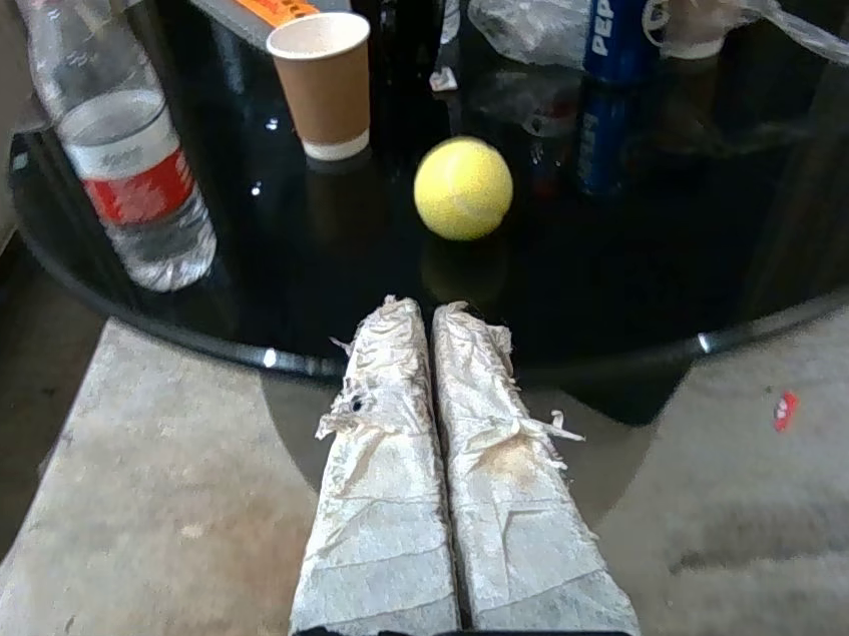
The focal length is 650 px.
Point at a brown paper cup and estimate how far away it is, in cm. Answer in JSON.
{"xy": [325, 85], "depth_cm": 49.4}
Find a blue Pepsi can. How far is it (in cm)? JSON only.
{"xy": [614, 40], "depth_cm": 54.3}
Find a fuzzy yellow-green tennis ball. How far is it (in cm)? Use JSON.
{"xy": [463, 189], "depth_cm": 41.4}
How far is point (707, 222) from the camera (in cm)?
44.0
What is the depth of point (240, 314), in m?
0.433
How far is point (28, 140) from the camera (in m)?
0.634
